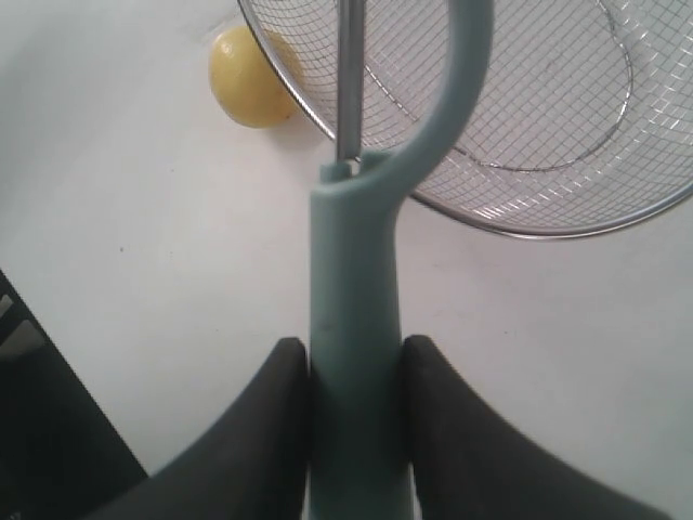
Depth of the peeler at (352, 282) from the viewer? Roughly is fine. 102 millimeters
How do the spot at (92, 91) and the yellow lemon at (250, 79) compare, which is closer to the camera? the yellow lemon at (250, 79)
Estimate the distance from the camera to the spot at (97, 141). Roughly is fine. 404 millimeters
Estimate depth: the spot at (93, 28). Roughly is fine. 417 millimeters
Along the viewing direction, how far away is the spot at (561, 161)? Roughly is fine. 312 millimeters
